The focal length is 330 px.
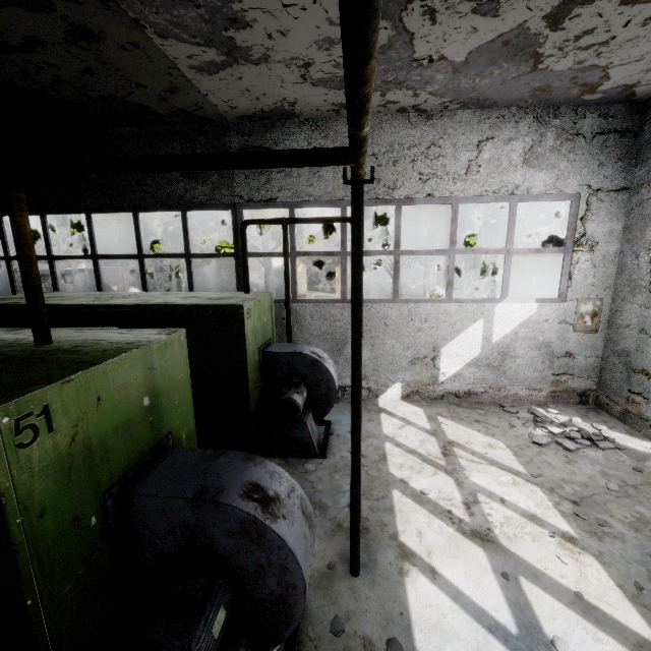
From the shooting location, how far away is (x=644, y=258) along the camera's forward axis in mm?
6836

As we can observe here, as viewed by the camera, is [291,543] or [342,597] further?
[342,597]

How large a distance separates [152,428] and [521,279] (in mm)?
54402

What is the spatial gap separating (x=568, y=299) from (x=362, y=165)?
7675 millimetres

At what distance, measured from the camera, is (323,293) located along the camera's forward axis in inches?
1246

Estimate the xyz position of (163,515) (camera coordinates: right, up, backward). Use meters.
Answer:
(-1.29, -1.51, -2.59)

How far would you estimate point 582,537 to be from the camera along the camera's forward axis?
441 cm

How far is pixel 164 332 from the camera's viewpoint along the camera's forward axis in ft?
11.4

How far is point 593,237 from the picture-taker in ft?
24.5

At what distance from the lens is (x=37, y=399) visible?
1946 mm

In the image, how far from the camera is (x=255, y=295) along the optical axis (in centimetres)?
675

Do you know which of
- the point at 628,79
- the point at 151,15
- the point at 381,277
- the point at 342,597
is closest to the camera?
the point at 342,597

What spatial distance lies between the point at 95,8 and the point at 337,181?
191 inches

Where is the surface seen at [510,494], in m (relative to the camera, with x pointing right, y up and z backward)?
(2.96, -2.71, -5.21)

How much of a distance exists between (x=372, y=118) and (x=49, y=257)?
9.18m

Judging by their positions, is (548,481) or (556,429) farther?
(556,429)

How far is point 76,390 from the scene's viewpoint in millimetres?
2223

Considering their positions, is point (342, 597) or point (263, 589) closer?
point (263, 589)

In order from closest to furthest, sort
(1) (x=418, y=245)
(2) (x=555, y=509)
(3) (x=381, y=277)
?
1. (2) (x=555, y=509)
2. (1) (x=418, y=245)
3. (3) (x=381, y=277)

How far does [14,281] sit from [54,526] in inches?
404

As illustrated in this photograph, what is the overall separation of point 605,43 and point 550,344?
19.1 ft

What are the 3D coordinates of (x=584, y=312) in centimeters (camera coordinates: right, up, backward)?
(622, 31, -782)

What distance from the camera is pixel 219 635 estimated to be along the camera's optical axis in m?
2.33
